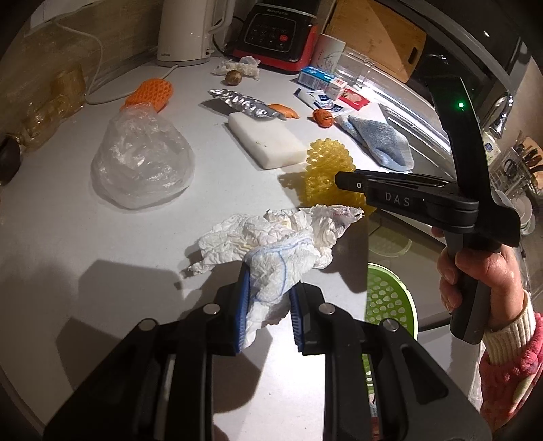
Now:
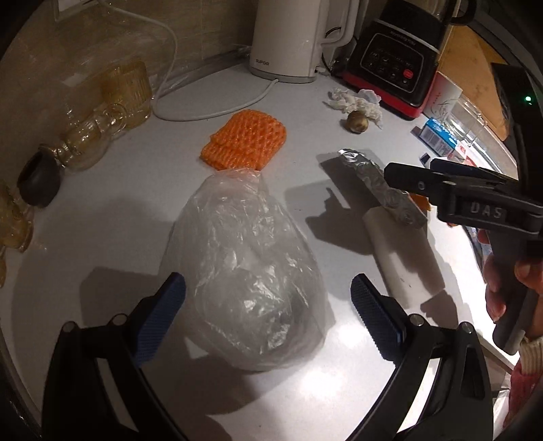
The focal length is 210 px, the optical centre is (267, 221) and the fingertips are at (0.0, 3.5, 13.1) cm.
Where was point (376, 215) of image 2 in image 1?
[235, 116]
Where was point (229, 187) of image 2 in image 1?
[132, 111]
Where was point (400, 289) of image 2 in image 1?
[257, 149]
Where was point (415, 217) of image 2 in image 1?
[268, 112]
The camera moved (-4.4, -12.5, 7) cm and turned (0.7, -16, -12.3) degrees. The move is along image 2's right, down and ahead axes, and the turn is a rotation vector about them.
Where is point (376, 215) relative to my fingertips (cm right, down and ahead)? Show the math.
Same point in image 1: (235, 116)
Lens distortion: too large to triangulate
Depth: about 17.5 cm
Right of the camera: about 10.0 cm
Down from the camera: about -0.5 cm
From the fingertips = (right, down, depth) - fingertips = (10.0, -0.5, 17.5) - (0.0, 3.5, 13.1) = (10.0, -4.0, 4.4) cm
Between the fingers? no
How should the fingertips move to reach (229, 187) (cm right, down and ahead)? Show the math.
Same point in image 1: (132, 111)
Lens distortion: too large to triangulate
Depth: about 14.6 cm
Right of the camera = (x - centre x) * depth / focal length = (229 - 267) * 14.6 / 210 = -2.6 cm
Down from the camera = (y - centre y) * depth / focal length = (187 - 221) * 14.6 / 210 = -2.4 cm
From the fingertips = (right, down, depth) - fingertips = (-2.6, -2.4, 14.6) - (0.0, 3.5, 13.1) = (-2.6, -5.9, 1.5) cm
Between the fingers? no
